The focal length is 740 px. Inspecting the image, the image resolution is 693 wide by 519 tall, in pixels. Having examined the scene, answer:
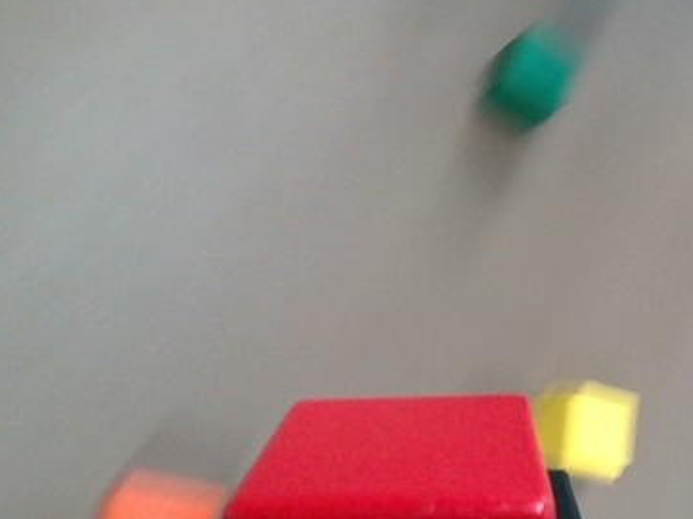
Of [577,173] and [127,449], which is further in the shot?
[577,173]

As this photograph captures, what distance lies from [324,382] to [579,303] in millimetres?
222

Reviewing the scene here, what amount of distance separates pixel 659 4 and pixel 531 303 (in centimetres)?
35.9

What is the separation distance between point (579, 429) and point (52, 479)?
31.9cm

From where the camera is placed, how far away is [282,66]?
524mm

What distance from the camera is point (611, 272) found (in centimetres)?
59.5

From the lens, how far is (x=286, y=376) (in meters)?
0.478

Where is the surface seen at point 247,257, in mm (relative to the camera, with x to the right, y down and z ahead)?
(-61, -2, 486)

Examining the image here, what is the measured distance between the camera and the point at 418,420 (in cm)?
14.8

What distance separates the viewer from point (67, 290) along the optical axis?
444 mm

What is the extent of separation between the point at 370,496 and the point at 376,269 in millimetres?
399

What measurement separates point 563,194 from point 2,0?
1.359ft

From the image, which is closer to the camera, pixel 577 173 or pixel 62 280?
pixel 62 280

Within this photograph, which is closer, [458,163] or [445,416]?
[445,416]

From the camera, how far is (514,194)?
1.888 ft

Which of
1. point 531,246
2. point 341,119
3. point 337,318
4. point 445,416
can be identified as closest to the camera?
point 445,416

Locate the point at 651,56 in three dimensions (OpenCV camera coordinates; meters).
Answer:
(0.292, -0.195, 0.672)

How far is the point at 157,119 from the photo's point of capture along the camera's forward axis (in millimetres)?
485

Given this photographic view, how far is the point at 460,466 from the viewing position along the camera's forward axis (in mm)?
128

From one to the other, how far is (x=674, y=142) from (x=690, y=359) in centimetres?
20.3

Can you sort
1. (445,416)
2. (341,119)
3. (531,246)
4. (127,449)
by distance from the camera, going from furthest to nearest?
(531,246) → (341,119) → (127,449) → (445,416)

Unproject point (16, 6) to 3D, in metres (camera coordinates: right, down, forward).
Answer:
(-0.195, -0.152, 0.468)

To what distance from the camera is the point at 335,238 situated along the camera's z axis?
512mm
